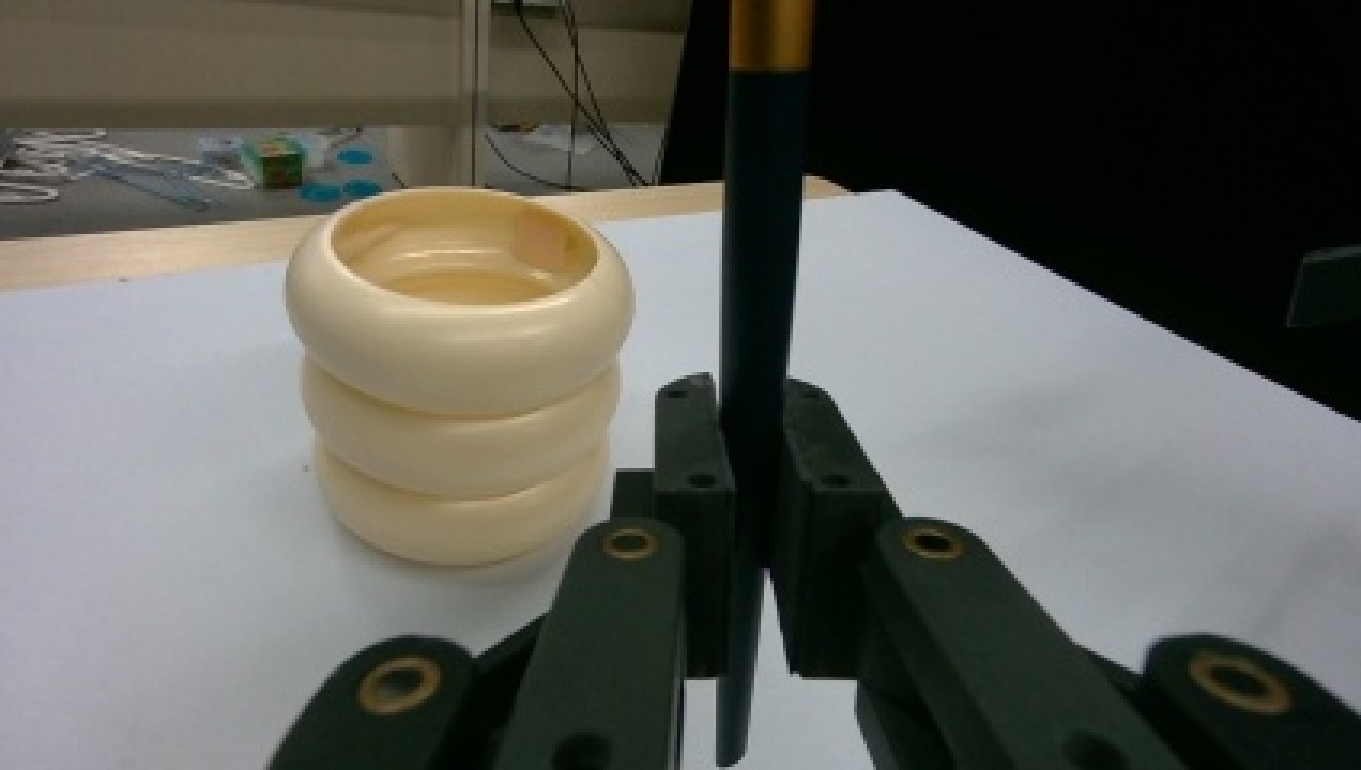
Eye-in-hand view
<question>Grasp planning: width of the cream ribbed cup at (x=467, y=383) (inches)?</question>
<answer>3.7in</answer>
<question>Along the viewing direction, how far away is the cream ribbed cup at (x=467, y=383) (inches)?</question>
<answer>7.2in</answer>
